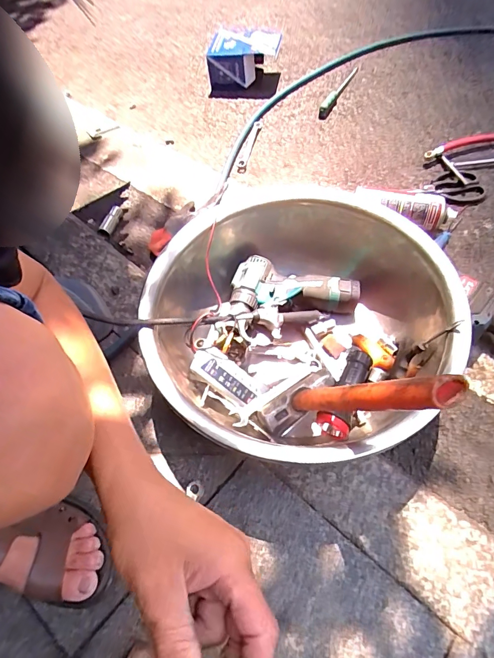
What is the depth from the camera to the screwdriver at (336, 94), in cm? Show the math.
Edges: (356, 67), (318, 119)
Actual size parallel to the image plane ≈ 17.7 cm
Size in the image = √((356 - 318)² + (119 - 67)²) = 64 px
Focal length ≈ 400 px
Distance from the camera = focal length · actual size / size in the image = 400 · 17.7 / 64 = 110.6 cm
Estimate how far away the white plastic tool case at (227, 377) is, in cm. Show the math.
Edges: (194, 354), (255, 398)
Actual size parallel to the image plane ≈ 10.7 cm
Size in the image = √((255 - 194)² + (398 - 354)²) = 75 px
Distance from the camera = focal length · actual size / size in the image = 400 · 10.7 / 75 = 57.1 cm
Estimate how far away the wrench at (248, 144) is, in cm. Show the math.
Edges: (257, 121), (239, 173)
Actual size parallel to the image plane ≈ 13.2 cm
Size in the image = √((257 - 239)² + (173 - 121)²) = 55 px
Distance from the camera = focal length · actual size / size in the image = 400 · 13.2 / 55 = 96.0 cm
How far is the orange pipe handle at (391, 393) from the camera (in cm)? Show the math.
Edges: (292, 399), (466, 391)
Actual size parallel to the image plane ≈ 18.3 cm
Size in the image = √((466 - 292)² + (399 - 391)²) = 174 px
Distance from the camera = focal length · actual size / size in the image = 400 · 18.3 / 174 = 42.1 cm
